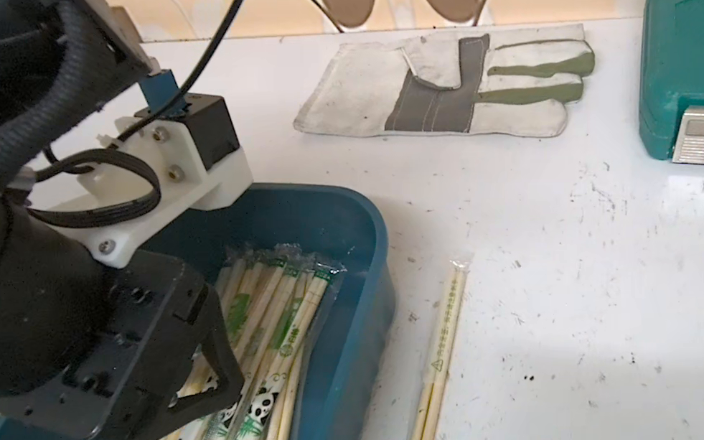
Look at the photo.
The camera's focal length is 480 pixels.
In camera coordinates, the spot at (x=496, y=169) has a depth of 36.6 cm.
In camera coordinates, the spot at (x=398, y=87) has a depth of 46.1 cm.
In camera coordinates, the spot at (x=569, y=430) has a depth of 22.8 cm.
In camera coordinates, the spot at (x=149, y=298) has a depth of 21.5 cm.
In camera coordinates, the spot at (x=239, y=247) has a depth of 36.7 cm.
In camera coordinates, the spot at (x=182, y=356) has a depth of 22.2 cm.
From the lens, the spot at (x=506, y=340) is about 27.3 cm away.
